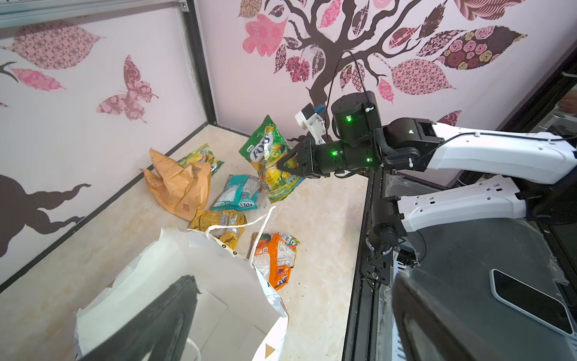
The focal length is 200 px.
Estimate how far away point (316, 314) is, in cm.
44.3
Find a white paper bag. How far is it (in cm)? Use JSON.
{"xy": [241, 317], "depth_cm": 41.8}
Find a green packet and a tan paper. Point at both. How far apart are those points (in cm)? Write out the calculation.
Green packet: pixel (265, 147), depth ≈ 45.6 cm
Tan paper: pixel (181, 188), depth ≈ 57.4 cm
Difference in the image plane ≈ 27.4 cm
Depth difference = 57.4 − 45.6 = 11.8 cm
Distance = √(difference in the image plane² + depth difference²) = √(27.4² + 11.8²) = 29.8 cm
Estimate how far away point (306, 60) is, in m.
0.643
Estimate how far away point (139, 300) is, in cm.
26.0
